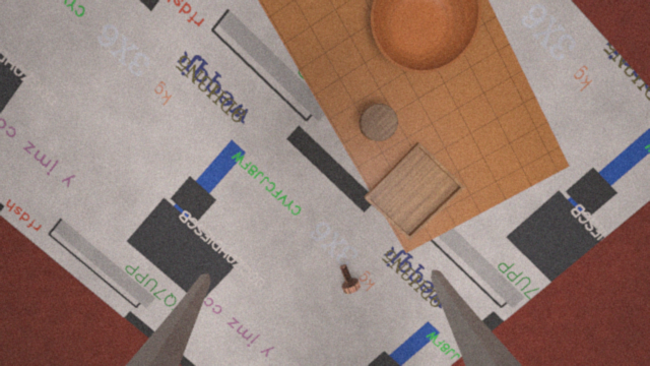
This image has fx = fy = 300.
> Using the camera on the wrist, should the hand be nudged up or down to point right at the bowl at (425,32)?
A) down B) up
B
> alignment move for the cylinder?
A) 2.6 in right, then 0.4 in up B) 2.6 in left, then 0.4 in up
A
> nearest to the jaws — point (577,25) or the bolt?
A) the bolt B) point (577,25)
A
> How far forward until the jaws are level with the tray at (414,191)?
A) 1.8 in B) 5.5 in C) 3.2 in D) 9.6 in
D
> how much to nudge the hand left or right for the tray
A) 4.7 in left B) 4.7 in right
B
